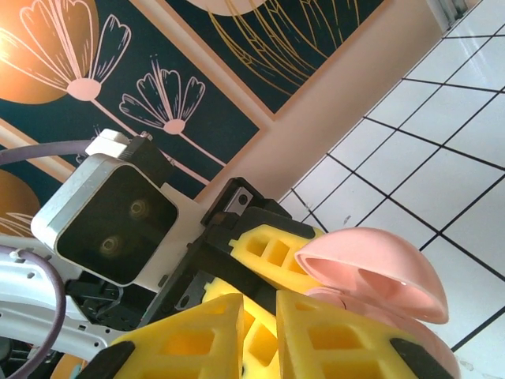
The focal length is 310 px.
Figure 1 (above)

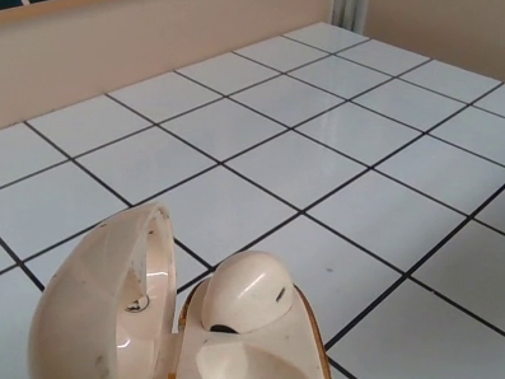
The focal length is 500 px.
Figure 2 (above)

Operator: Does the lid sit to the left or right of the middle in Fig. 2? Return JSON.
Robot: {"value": "left"}
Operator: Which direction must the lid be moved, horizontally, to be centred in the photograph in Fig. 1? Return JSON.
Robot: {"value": "left"}
